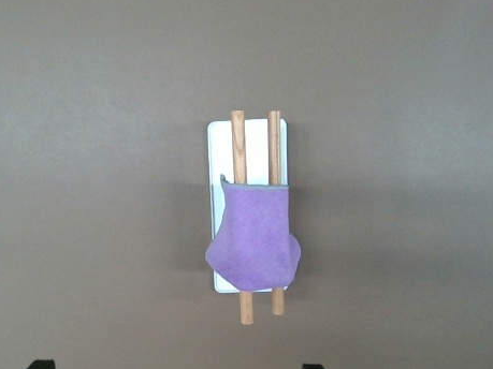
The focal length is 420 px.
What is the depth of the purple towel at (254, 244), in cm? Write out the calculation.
True span ≈ 11.8 cm
Endpoints: (247, 290), (263, 186)
Apparent span = sqrt((263 - 247)^2 + (290 - 186)^2) = 105 px
Depth = focal length * true span / apparent span = 420 * 11.8 / 105 = 47.2 cm
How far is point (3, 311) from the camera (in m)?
0.629
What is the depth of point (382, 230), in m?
0.588
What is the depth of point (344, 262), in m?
0.598
